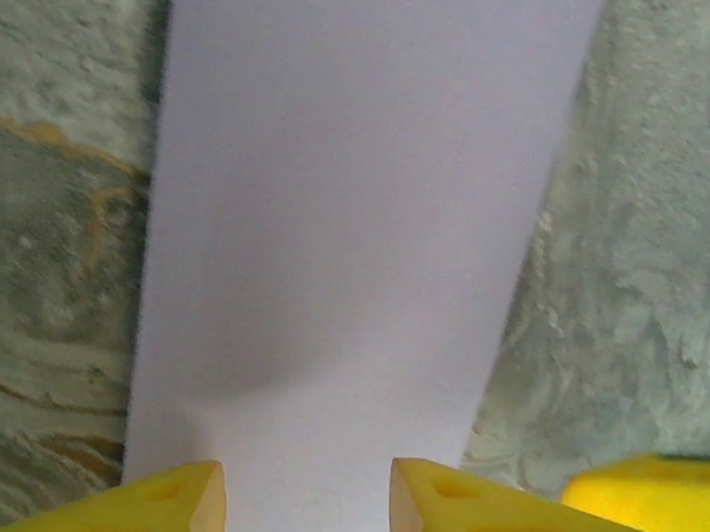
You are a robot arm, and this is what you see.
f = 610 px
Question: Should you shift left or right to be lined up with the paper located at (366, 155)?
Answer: right

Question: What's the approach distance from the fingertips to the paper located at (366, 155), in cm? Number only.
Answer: 3.2

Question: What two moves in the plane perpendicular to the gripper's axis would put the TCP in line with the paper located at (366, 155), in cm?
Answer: right: 1.0, then up: 4.4

